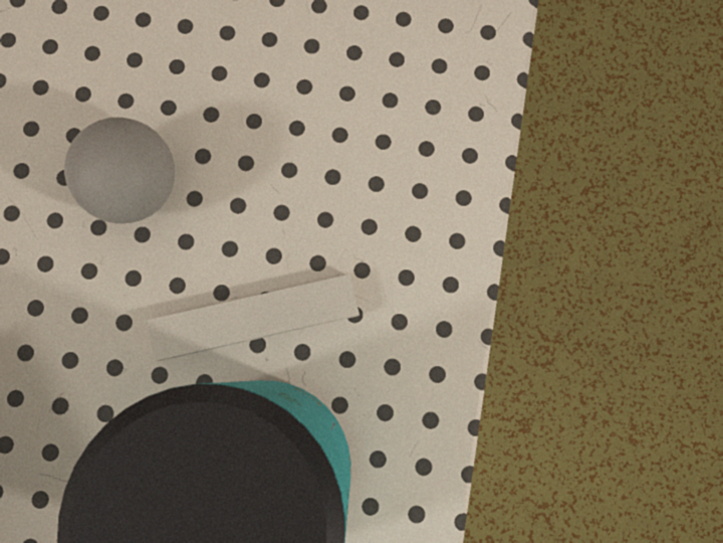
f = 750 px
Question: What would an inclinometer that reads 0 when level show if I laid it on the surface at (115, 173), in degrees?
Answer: 22 deg

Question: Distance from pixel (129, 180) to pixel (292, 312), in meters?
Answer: 0.077 m

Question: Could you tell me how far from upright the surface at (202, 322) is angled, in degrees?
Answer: 90 deg

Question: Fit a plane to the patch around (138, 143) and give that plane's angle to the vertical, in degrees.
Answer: 52 deg

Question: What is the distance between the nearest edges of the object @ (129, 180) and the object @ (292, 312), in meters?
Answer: 0.038 m

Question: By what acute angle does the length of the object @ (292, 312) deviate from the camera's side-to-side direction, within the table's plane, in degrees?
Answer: 13 deg

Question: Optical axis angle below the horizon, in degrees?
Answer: 82 deg

